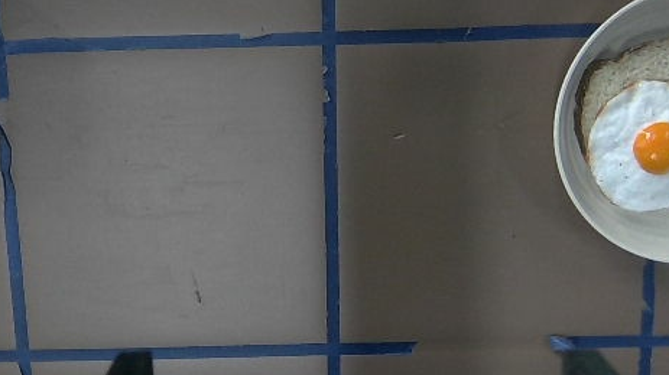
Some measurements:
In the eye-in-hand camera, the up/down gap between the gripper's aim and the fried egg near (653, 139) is 0.6 in up.
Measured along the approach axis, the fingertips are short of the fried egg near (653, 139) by 12.0 in.
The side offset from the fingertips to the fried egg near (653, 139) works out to 9.0 in right.
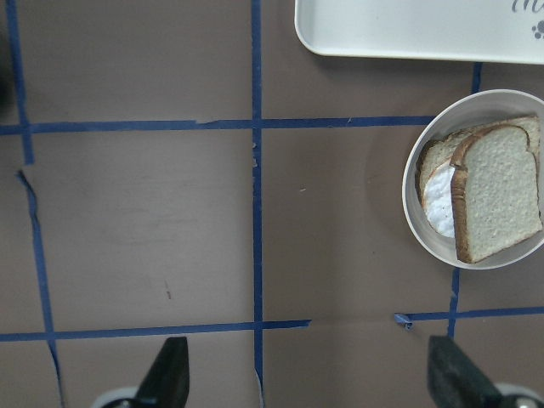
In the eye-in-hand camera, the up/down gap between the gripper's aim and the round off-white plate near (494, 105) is 5.3 in up.
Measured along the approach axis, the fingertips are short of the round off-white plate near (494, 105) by 11.0 in.
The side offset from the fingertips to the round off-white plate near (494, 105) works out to 8.7 in right.
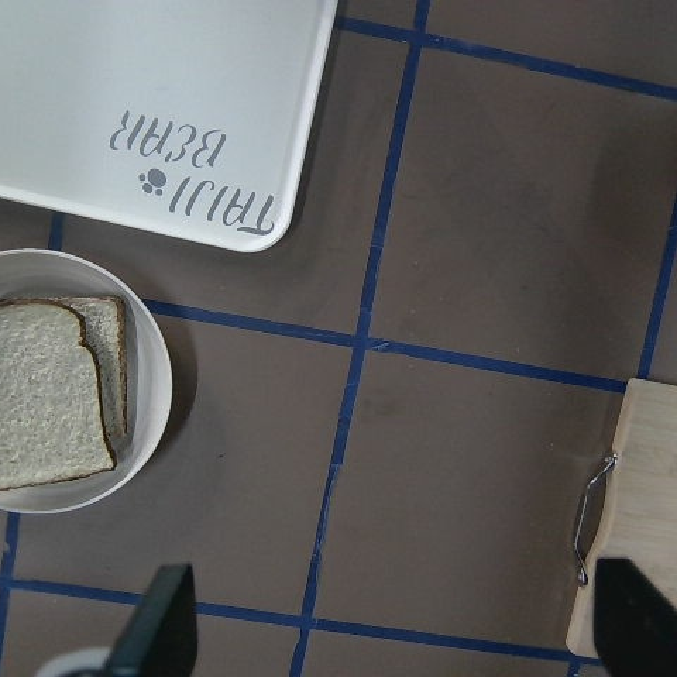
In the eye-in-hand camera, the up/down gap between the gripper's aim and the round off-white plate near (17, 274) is 2.7 in up.
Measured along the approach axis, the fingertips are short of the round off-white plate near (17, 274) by 13.3 in.
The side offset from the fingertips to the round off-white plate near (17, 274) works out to 10.0 in left.
